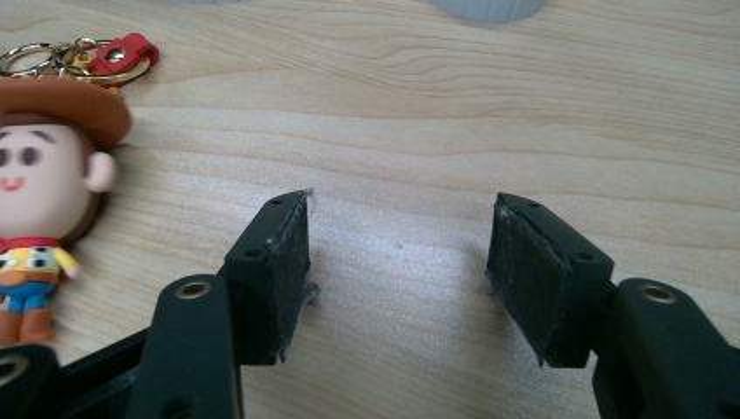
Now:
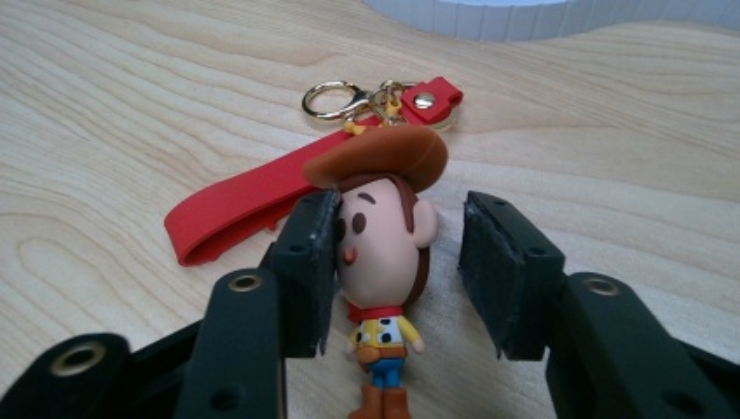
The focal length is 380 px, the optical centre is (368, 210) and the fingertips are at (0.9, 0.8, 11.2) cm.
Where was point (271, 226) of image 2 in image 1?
out of view
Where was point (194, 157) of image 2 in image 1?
out of view
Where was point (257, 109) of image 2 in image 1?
out of view
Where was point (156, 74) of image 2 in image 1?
out of view
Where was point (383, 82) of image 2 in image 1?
[76, 40]
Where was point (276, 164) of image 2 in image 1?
out of view
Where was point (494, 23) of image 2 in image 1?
out of view
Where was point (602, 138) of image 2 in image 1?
[277, 78]
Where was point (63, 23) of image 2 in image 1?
out of view
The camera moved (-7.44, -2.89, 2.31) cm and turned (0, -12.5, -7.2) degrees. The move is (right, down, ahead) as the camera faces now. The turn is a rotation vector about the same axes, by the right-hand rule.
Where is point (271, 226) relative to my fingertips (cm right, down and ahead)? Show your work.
Same point in image 1: out of view, so can't triangulate
Estimated depth ≈ 12.3 cm
Right of the camera = (x - centre x) * depth / focal length = (271 - 368) * 12.3 / 380 = -3.1 cm
Down from the camera = (y - centre y) * depth / focal length = (226 - 210) * 12.3 / 380 = 0.5 cm
From the fingertips = (right, down, depth) - fingertips = (-3.1, 0.5, 12.3) - (0.9, 0.8, 11.2) = (-4.0, -0.3, 1.1) cm
If I closed now, would that point be between the fingertips? maybe
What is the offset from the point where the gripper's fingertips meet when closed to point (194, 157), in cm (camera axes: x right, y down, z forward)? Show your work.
Same point in image 1: out of view, so can't triangulate
Estimated depth ≈ 14.5 cm
Right of the camera = (x - centre x) * depth / focal length = (194 - 368) * 14.5 / 380 = -6.6 cm
Down from the camera = (y - centre y) * depth / focal length = (157 - 210) * 14.5 / 380 = -2.0 cm
From the fingertips = (right, down, depth) - fingertips = (-6.6, -2.0, 14.5) - (0.9, 0.8, 11.2) = (-7.5, -2.8, 3.3) cm
If I closed now, would that point be between the fingertips? no
